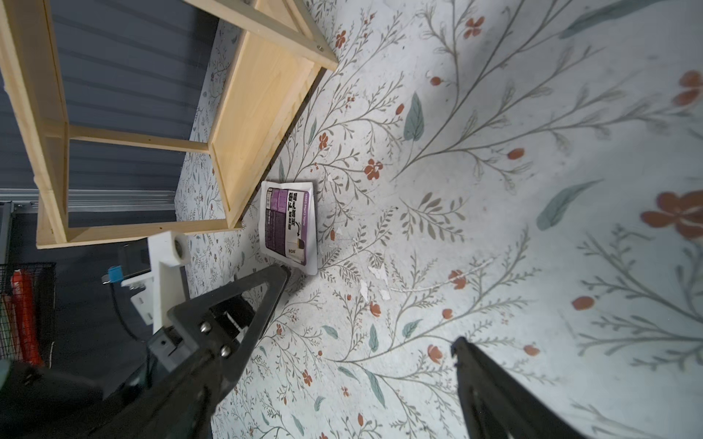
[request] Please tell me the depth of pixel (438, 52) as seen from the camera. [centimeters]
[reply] 17.7 cm
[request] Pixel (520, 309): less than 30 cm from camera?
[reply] yes
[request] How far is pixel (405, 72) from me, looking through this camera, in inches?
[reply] 7.7 in
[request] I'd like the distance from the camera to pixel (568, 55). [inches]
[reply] 5.0 in
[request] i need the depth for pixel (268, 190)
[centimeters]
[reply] 36.7 cm
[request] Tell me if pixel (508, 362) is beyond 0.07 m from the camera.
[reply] yes
